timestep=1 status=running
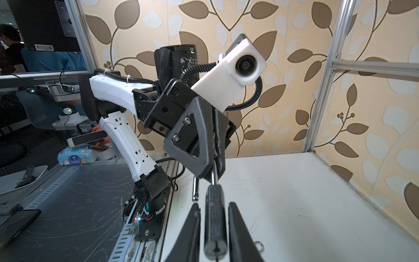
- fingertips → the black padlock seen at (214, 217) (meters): 0.021
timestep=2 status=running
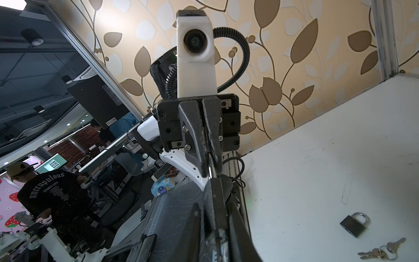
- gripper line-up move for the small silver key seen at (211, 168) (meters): left: 0.001 / up: 0.014
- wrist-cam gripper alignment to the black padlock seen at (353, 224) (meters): right: 0.307 / down: 0.236
